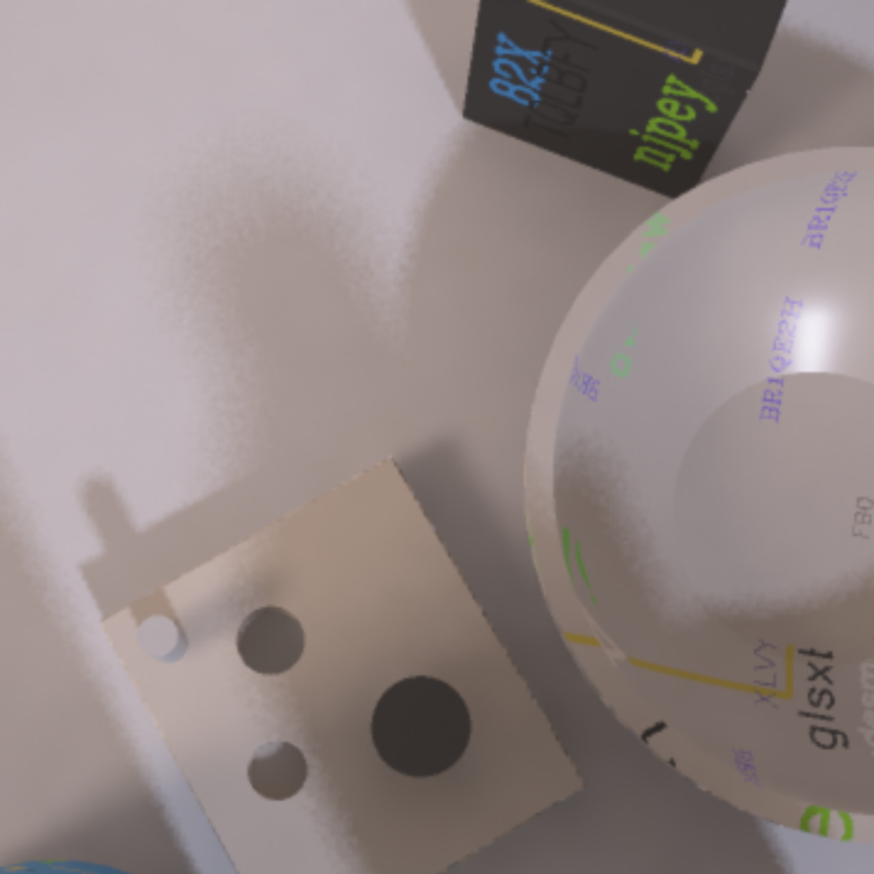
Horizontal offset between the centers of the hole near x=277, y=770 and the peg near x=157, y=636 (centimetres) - 2.8 cm
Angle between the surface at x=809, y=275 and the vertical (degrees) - 48°
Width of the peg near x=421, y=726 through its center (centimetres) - 1.6 cm
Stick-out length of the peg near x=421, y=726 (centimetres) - 1.0 cm
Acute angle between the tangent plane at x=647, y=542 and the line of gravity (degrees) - 60°
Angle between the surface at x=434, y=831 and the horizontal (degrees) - 0°
